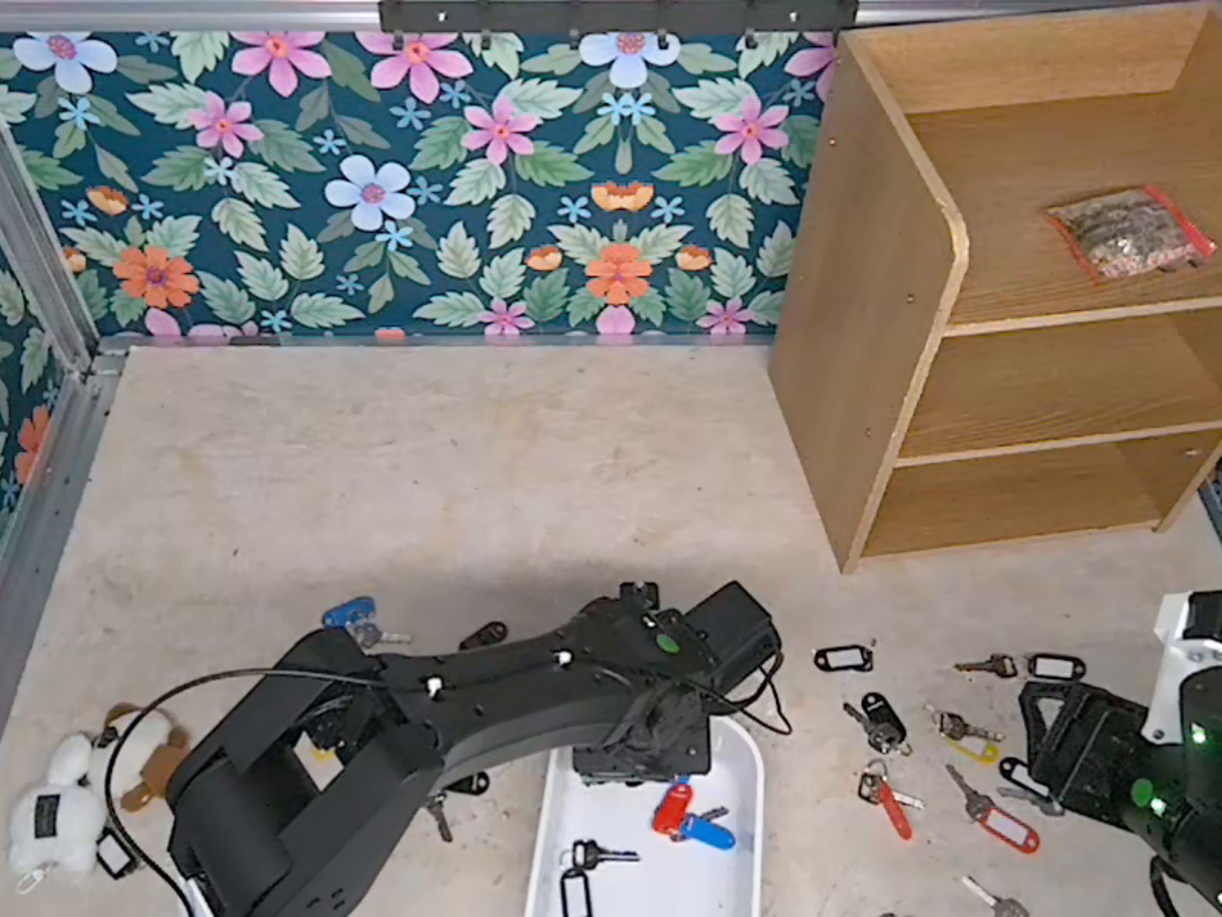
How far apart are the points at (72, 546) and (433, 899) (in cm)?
48.6
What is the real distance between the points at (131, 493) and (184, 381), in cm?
14.8
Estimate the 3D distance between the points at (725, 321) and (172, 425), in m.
0.60
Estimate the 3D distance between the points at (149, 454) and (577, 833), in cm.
57.7
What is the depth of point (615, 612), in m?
0.68
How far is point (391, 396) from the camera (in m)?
1.19
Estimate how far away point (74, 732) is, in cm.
93.3
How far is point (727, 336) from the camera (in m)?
1.26
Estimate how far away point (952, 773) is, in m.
0.92
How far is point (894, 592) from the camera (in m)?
1.03
